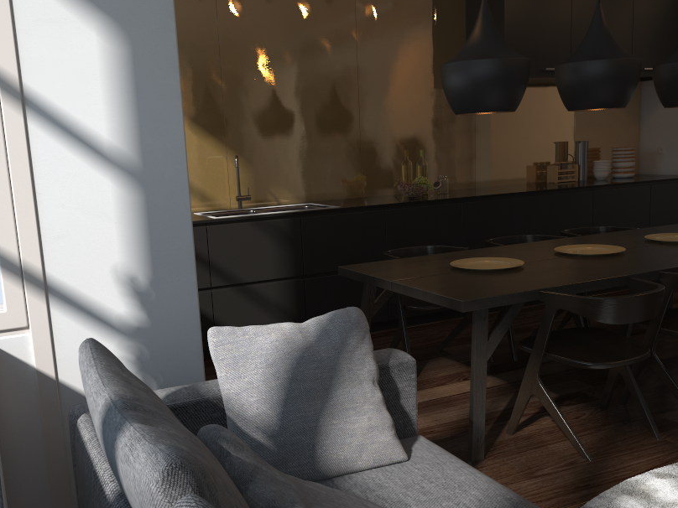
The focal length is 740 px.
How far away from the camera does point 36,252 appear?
2100 millimetres

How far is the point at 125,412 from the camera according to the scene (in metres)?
1.30

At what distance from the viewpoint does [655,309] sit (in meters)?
3.00

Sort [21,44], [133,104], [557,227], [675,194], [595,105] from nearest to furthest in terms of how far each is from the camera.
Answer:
[21,44] → [133,104] → [595,105] → [557,227] → [675,194]

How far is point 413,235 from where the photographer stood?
5207mm

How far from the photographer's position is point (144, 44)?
2.19 m

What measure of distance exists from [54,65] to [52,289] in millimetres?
633

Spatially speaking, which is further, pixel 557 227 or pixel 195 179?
pixel 557 227

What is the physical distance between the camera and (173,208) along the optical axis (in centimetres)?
227

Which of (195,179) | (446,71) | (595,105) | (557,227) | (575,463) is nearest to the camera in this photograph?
(575,463)

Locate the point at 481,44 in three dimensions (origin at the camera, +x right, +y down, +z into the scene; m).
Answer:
(0.64, -0.94, 3.41)

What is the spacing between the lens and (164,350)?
231 cm

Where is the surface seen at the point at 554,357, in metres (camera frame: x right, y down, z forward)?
(0.89, 0.43, 3.08)

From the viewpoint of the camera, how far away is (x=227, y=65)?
17.1ft

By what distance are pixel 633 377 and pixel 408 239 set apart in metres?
2.15

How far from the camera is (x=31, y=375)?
7.01 ft

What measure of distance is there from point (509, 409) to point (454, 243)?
77.6 inches

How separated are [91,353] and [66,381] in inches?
25.2

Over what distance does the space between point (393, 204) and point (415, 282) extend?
6.06 feet

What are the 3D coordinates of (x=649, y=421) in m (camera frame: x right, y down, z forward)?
(1.34, 0.72, 3.21)

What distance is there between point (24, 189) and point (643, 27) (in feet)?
18.5

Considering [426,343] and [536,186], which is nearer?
[426,343]

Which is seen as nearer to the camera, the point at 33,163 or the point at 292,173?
the point at 33,163
